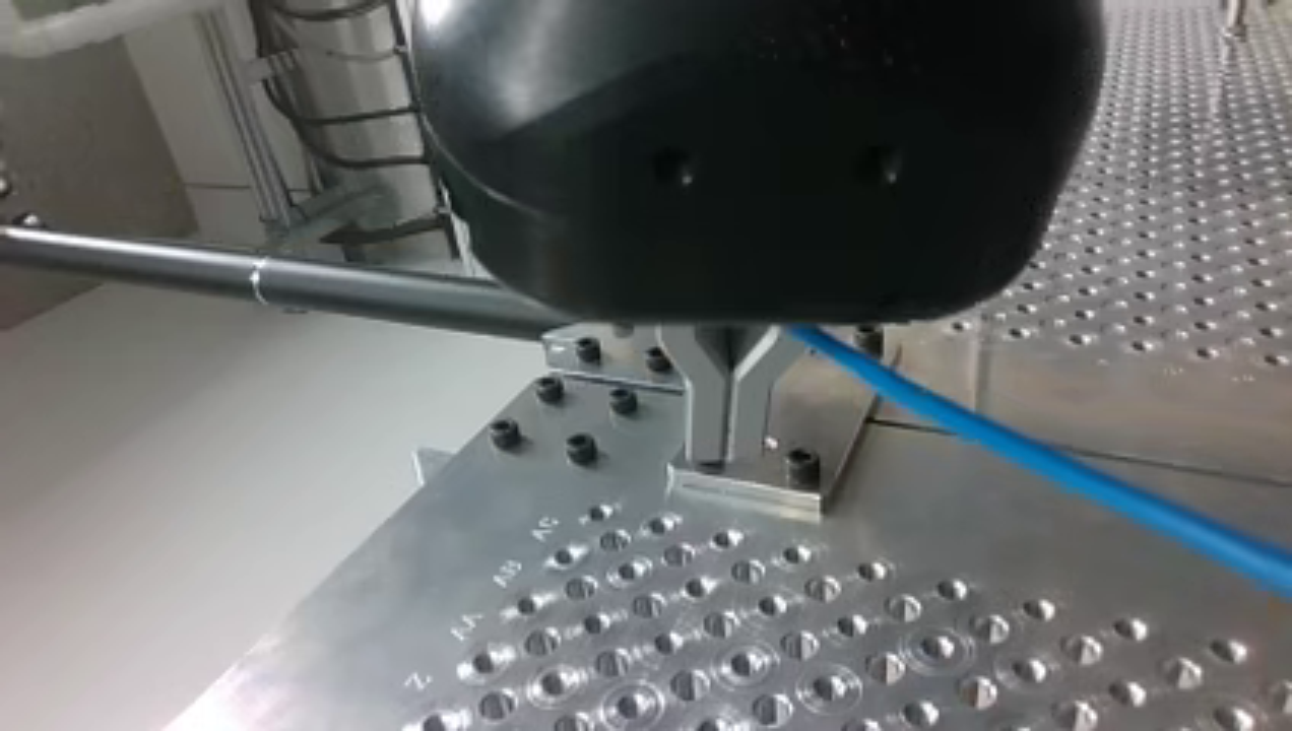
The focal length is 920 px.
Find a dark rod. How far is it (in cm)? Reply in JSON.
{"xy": [428, 300], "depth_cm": 49.6}
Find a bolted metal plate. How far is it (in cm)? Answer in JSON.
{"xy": [562, 601], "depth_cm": 24.3}
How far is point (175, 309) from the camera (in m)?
2.175
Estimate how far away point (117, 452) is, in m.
1.656
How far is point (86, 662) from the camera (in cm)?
122.4
